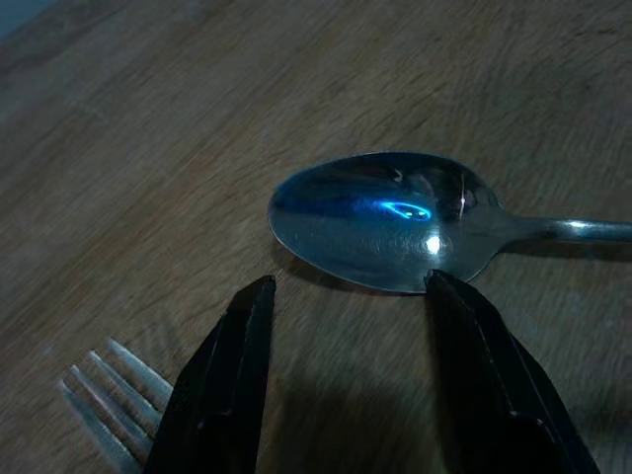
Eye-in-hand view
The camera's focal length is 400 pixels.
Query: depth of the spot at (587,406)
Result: 9.2 centimeters.
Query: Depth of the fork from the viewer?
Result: 11.8 centimeters.
